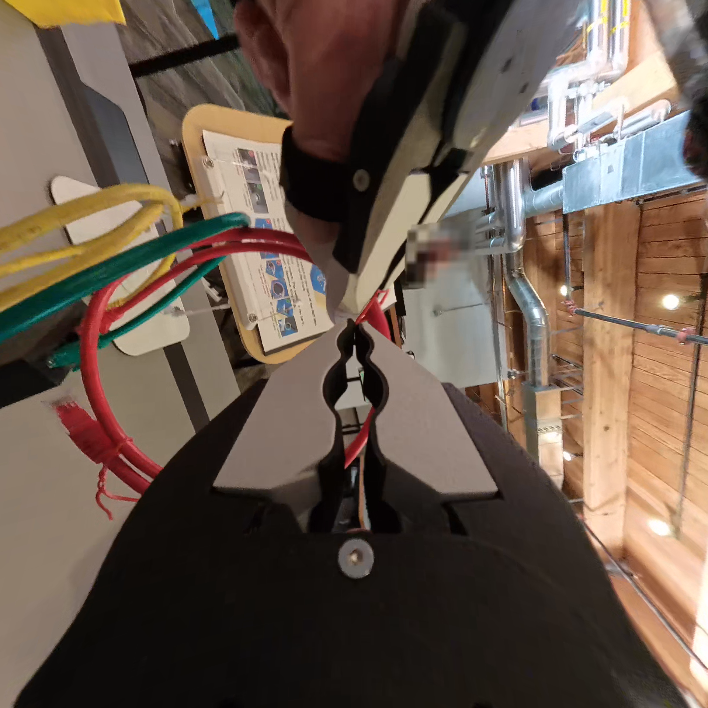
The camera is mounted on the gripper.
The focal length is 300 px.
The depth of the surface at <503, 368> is 480.2 cm.
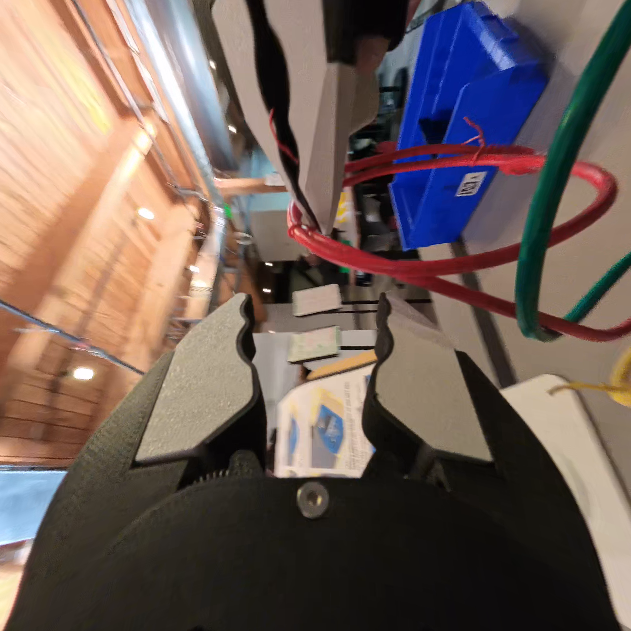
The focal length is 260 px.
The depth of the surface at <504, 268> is 39.7 cm.
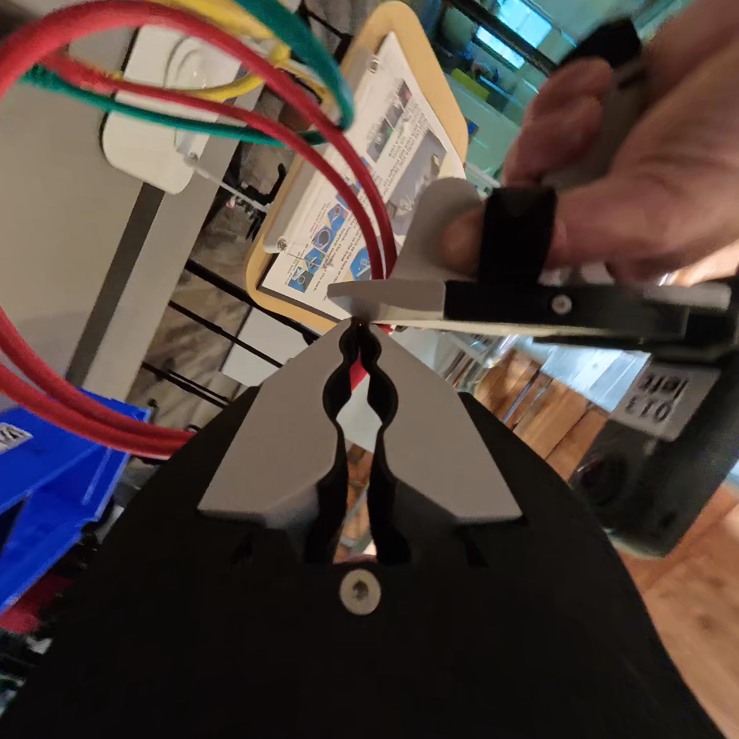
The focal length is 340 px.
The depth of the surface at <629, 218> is 10.7 cm.
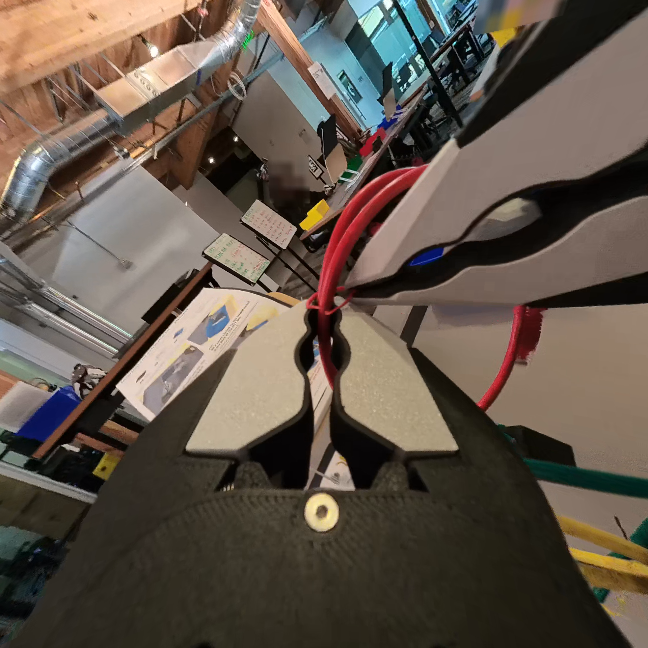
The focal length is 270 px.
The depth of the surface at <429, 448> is 6.3 cm.
